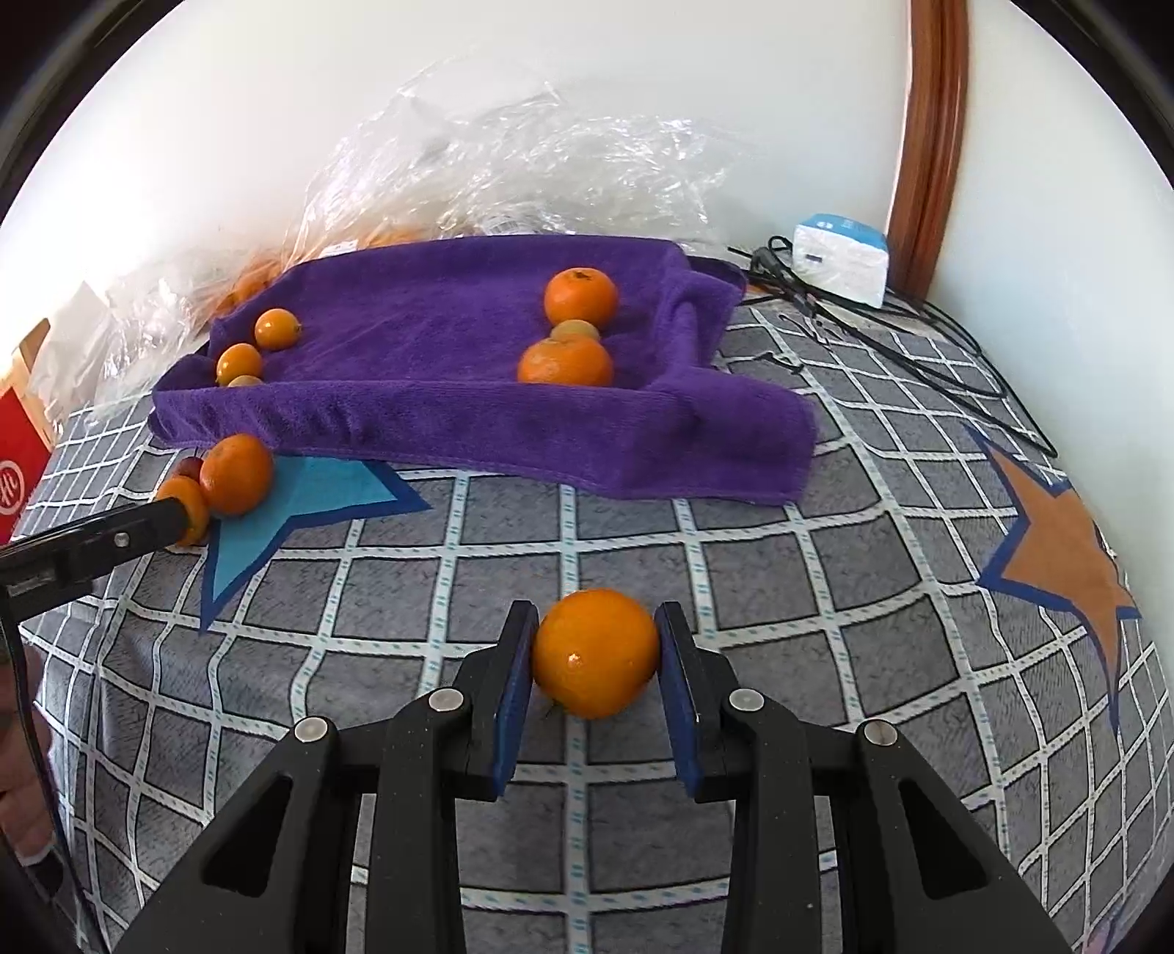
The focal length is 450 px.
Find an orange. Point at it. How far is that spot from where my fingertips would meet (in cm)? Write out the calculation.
Where the fingertips would meet: pixel (600, 624), depth ≈ 12.9 cm
Orange: pixel (596, 647), depth ≈ 9.7 cm
Ahead = object depth - fingertip depth = 9.7 - 12.9 = -3.2 cm
Right of the fingertips ≈ -0.1 cm
Down from the fingertips ≈ -0.4 cm
Total distance = √(ahead² + right² + down²) = √((-3.2)² + (-0.1)² + (-0.4)²) = 3.2 cm
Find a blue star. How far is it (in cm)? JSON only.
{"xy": [315, 492], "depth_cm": 17.3}
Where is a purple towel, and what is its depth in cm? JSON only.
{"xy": [401, 365], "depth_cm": 22.8}
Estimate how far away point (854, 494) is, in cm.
16.1
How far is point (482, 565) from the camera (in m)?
0.150
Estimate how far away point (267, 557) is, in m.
0.149
